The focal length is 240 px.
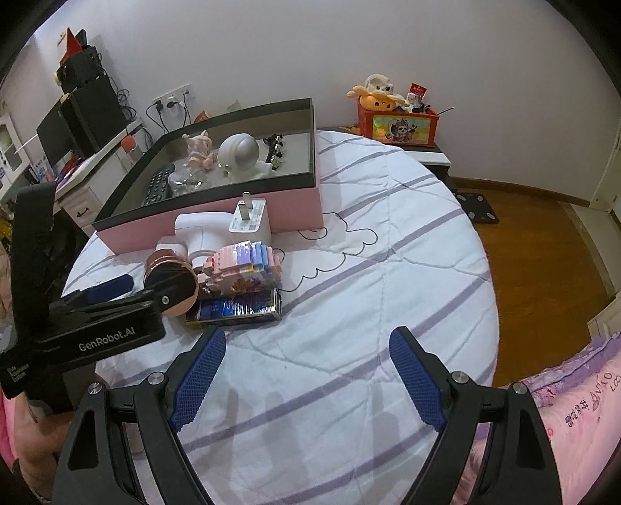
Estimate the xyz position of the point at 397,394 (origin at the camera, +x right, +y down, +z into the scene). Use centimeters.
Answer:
(5.8, 8.1, 12.9)

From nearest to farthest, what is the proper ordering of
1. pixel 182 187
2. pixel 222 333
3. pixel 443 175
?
1. pixel 222 333
2. pixel 182 187
3. pixel 443 175

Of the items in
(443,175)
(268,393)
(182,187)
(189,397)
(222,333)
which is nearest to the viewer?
(189,397)

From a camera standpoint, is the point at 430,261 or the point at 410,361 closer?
the point at 410,361

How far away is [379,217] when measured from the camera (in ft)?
0.708

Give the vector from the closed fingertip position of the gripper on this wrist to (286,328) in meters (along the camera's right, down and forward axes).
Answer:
(-0.015, 0.008, 0.038)

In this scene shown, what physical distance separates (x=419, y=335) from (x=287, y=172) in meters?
0.230

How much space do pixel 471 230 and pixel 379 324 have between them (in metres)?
0.146

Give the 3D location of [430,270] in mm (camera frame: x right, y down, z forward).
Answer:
(101, 4, 177)

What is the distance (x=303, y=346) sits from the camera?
0.518ft

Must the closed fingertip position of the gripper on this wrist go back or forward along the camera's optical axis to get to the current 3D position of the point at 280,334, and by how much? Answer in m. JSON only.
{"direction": "forward", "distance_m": 0.036}

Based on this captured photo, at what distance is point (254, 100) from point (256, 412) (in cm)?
121.0

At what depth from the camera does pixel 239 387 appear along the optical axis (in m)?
0.145

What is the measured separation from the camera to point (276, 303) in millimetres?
169

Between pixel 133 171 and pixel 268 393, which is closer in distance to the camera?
pixel 268 393

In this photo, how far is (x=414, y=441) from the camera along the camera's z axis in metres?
0.108

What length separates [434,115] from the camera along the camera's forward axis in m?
0.738

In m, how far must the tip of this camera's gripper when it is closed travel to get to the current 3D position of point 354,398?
0.055

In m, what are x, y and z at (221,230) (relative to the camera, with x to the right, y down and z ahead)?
(-0.068, -0.029, 0.184)

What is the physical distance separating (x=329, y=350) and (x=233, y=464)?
10.6 centimetres

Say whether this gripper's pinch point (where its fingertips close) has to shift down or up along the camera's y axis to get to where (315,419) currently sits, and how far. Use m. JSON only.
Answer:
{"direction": "down", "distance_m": 0.059}

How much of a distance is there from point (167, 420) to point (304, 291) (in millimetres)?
139

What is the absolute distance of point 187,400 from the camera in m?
0.069

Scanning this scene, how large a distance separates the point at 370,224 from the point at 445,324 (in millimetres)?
111

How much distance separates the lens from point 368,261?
19.0 centimetres

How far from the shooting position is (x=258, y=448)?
0.118m

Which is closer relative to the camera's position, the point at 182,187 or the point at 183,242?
the point at 183,242
